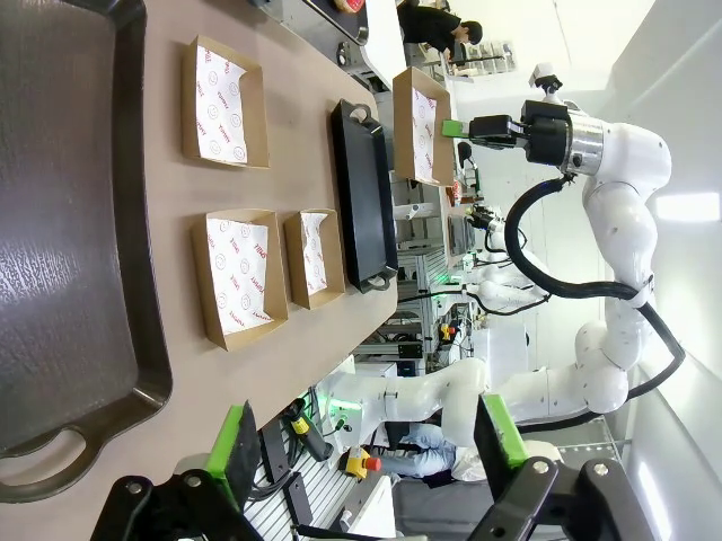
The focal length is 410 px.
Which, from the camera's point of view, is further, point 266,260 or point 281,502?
point 281,502

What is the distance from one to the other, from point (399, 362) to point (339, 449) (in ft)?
5.31

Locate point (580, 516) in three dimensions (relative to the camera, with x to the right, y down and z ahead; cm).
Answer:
(5.7, 6.2, 8.2)

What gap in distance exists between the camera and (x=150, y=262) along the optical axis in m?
0.31

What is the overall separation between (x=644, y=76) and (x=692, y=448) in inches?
126.55

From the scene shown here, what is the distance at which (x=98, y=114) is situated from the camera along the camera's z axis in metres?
0.28

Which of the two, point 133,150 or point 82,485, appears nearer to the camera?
point 82,485

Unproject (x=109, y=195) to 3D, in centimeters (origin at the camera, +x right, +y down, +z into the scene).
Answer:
(-21.2, -6.8, 29.8)

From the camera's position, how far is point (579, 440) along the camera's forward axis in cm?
403.1

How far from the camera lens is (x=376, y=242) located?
94.3 centimetres

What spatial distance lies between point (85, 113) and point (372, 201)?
721mm

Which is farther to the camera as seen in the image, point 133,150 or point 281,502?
point 281,502

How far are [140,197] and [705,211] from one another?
3316mm

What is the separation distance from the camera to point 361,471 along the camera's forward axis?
1043 millimetres

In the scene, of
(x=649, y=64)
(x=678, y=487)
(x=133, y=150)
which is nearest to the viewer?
(x=133, y=150)

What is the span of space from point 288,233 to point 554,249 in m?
4.10

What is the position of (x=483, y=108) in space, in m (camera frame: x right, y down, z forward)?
(1.277, -1.736, 3.864)

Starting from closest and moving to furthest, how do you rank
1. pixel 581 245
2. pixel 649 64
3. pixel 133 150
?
pixel 133 150 < pixel 649 64 < pixel 581 245

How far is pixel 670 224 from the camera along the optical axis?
273.2cm

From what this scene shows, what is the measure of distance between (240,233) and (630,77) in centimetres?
420.3

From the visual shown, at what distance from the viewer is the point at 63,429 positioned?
0.23 m

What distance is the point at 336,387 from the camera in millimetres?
1003

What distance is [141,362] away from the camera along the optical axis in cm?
31.9
